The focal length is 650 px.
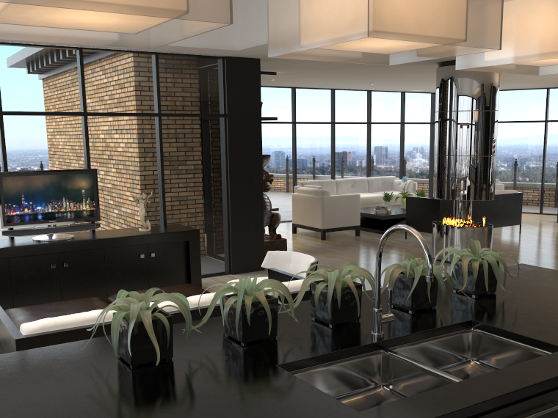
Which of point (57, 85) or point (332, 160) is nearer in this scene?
point (57, 85)

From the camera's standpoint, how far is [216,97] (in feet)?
26.9

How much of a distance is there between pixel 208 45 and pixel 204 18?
237 inches

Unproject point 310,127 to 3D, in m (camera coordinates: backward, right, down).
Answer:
(-13.71, 0.67, -1.70)

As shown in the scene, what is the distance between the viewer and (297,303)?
2.43 m

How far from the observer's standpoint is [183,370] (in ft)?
6.51

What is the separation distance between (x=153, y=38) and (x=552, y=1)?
4.58ft

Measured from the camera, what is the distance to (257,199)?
8511 millimetres

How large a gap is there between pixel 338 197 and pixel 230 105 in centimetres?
355

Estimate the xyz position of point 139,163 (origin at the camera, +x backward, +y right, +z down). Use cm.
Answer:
(-777, -163, -53)

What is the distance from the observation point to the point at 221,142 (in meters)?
8.29

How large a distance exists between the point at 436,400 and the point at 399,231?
10.4 m

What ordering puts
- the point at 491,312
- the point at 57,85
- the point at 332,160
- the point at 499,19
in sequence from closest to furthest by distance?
the point at 499,19, the point at 491,312, the point at 57,85, the point at 332,160

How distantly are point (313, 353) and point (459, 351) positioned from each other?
67 centimetres

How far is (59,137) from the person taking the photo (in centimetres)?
729

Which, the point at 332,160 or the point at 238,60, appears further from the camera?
the point at 332,160

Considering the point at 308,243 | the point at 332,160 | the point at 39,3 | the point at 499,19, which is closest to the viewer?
the point at 39,3

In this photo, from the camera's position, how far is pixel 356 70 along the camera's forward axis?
989 centimetres

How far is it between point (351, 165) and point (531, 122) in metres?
4.08

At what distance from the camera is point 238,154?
8315 mm

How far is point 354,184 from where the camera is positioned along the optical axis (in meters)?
14.0

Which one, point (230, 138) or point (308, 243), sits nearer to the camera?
point (230, 138)

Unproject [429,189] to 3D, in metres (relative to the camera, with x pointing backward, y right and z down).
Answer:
(-15.62, 3.64, -0.47)
